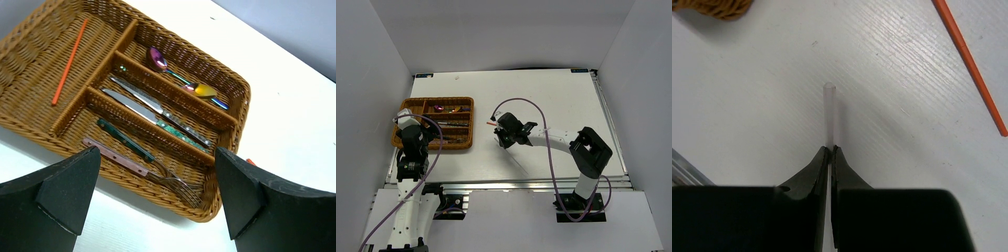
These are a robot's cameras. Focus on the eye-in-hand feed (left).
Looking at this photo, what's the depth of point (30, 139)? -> Somewhere near 26.5cm.
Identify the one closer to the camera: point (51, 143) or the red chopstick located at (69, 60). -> Point (51, 143) is the nearer one.
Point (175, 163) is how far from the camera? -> It's 37.5cm away.
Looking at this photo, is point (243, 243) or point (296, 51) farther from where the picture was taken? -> Probably point (296, 51).
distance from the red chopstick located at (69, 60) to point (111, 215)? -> Approximately 27.5cm.
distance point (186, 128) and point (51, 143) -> Estimated: 22.9cm.
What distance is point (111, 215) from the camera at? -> Roughly 32.2cm from the viewpoint.
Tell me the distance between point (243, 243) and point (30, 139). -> Just about 27.4cm.
